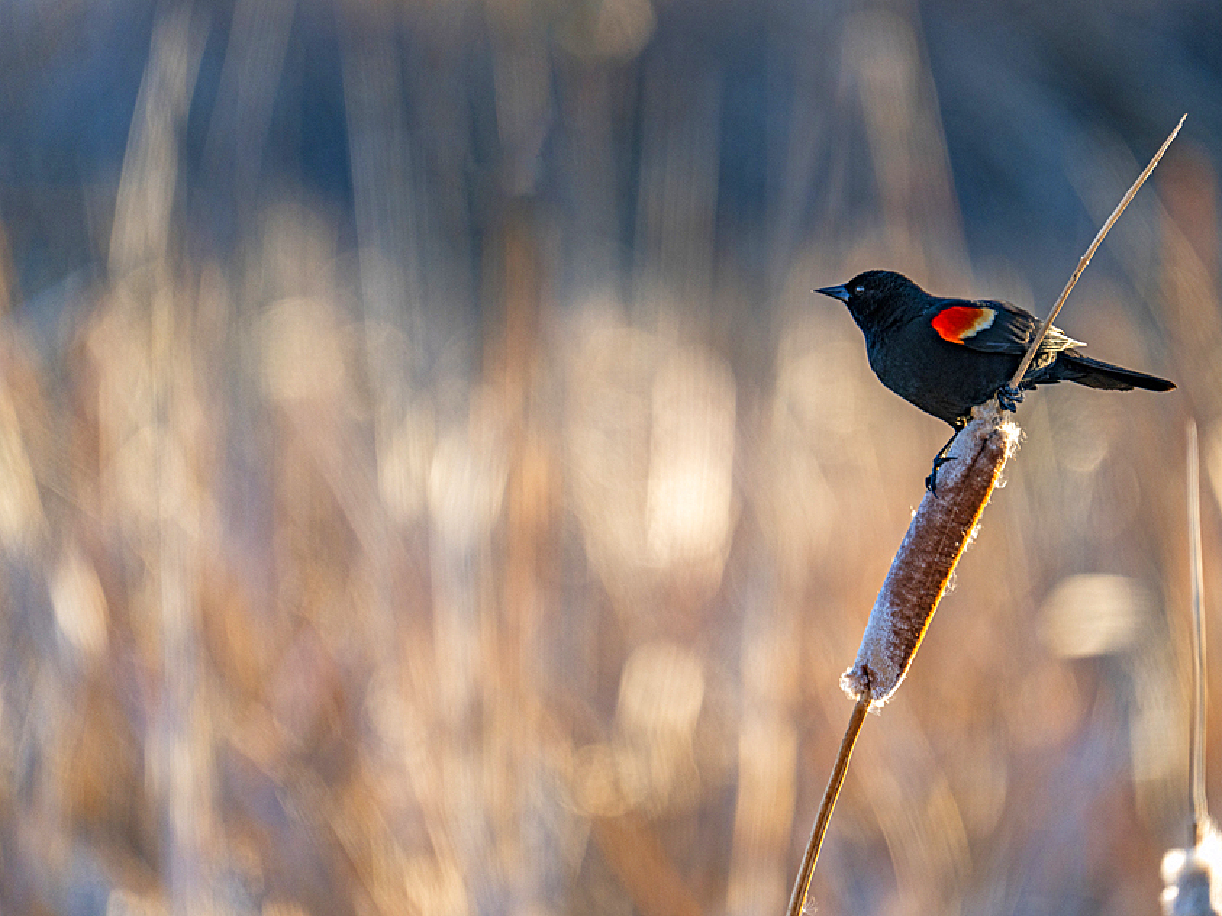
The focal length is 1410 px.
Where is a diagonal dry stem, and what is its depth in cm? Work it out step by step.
Pixel: (1087, 257)
Edge pixels: (1009, 384), (1183, 115)
Size in the image = sqrt((1183 - 1009)^2 + (384 - 115)^2) = 320 px
Physical size ≈ 16.0 cm
Distance = focal length * physical size / size in the image = 1410 * 16.0 / 320 = 70.5 cm
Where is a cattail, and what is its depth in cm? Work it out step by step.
Pixel: (931, 554)
Edge pixels: (858, 699), (998, 406)
Size in the image = sqrt((998 - 858)^2 + (699 - 406)^2) = 325 px
Physical size ≈ 15.7 cm
Distance = focal length * physical size / size in the image = 1410 * 15.7 / 325 = 68.1 cm
